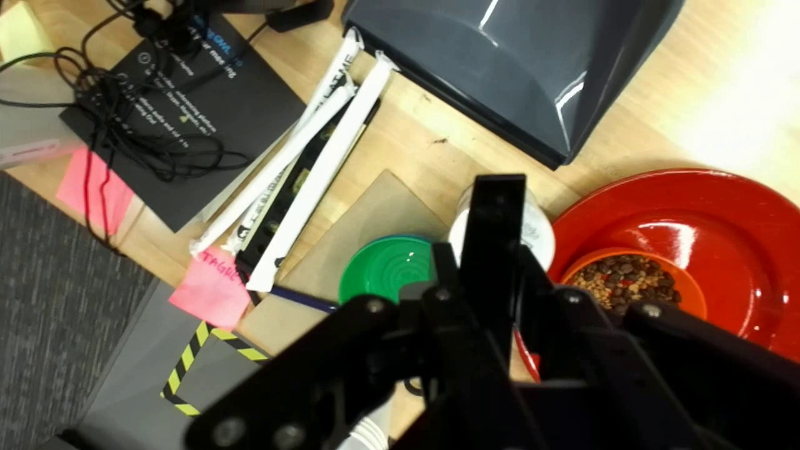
What's the minimum gripper opening that fits around the pink note at column 209, row 295, in meters? Just the number.
Answer:
0.075
How far does the camera sit from the pink note at column 209, row 295, in meters? Just the number.
Answer:
0.488
